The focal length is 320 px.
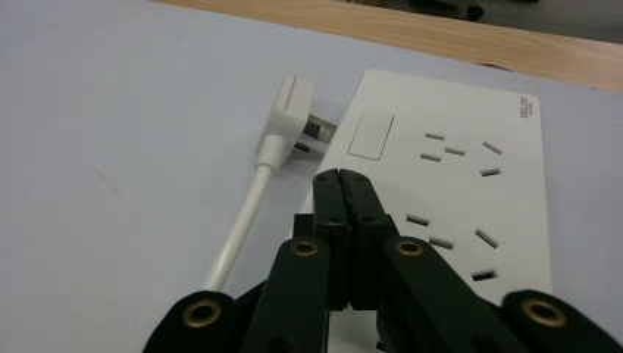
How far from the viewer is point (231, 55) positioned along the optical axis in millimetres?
235

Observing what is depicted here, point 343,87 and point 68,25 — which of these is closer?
point 343,87

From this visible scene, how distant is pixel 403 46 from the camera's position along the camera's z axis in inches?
10.54

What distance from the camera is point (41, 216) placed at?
156 mm

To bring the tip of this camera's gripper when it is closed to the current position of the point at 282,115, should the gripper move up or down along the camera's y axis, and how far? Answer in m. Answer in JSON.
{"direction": "up", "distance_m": 0.033}

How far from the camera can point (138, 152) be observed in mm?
179

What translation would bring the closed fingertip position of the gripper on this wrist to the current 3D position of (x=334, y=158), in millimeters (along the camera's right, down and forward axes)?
(1, -14, 23)

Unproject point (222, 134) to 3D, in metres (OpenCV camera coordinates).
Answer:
(-0.051, -0.024, 0.184)

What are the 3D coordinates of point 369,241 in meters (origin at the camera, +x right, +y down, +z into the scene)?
(0.013, 0.015, 0.073)

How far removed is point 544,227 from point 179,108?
197 mm

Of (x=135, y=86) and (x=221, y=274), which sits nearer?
(x=221, y=274)

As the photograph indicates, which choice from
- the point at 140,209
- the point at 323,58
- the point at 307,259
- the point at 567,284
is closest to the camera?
the point at 307,259

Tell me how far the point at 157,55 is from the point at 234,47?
59 millimetres

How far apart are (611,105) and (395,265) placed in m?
0.200

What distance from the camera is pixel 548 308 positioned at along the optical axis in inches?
2.15

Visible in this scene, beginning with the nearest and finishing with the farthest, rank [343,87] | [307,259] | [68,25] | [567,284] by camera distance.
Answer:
[307,259], [567,284], [343,87], [68,25]

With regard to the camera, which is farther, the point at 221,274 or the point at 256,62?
the point at 256,62

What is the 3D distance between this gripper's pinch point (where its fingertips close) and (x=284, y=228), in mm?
41

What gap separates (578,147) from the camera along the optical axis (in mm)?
162

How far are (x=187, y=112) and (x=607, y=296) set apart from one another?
0.220 meters

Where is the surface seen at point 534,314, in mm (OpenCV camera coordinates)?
(38, 23, 54)

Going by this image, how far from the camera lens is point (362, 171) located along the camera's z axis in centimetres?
13.0

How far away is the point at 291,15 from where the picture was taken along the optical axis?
1.026 ft

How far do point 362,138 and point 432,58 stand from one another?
11.7cm

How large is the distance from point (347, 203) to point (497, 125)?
3.80 inches

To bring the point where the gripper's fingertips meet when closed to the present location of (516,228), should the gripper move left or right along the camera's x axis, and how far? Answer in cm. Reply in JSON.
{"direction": "right", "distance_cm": 6.3}

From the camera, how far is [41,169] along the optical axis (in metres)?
0.176
